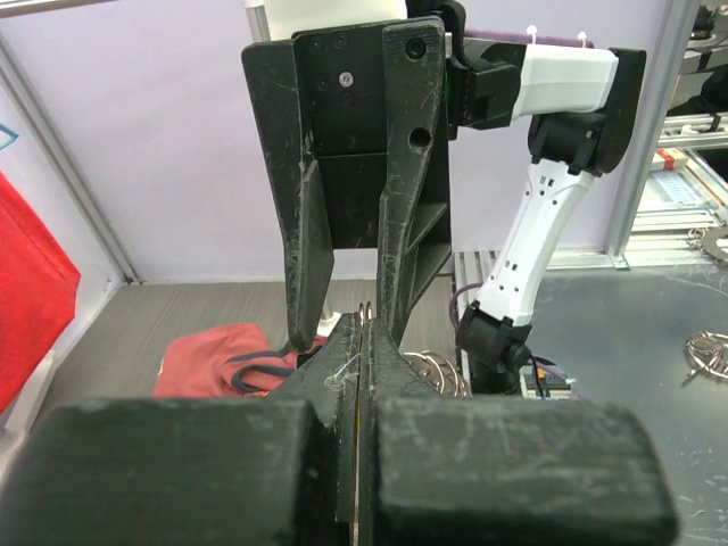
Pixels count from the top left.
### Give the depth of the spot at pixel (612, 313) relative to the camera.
72.0 cm

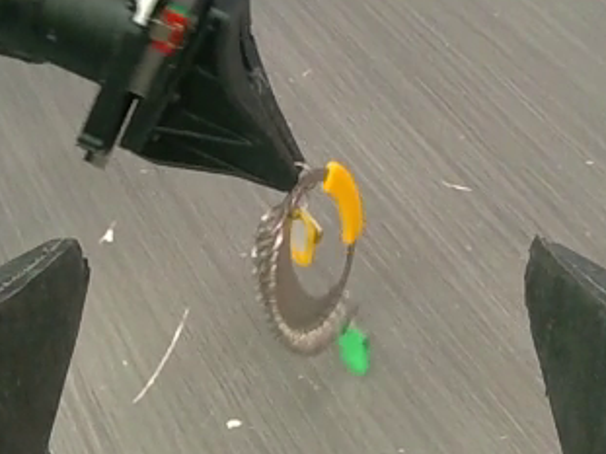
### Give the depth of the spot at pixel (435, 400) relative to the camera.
54.5 cm

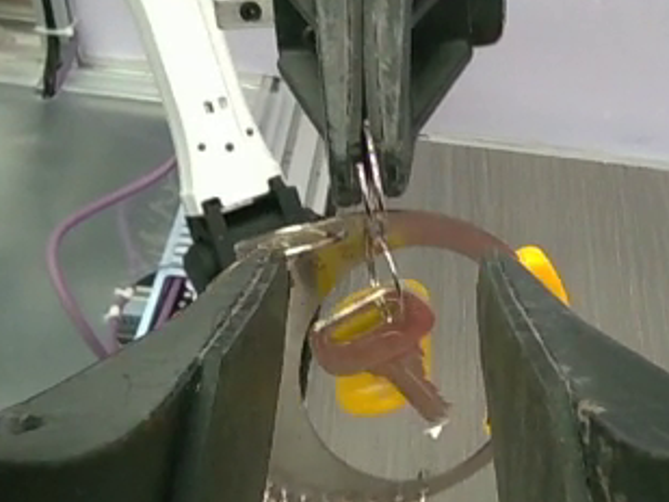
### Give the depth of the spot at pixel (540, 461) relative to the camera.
8.6 cm

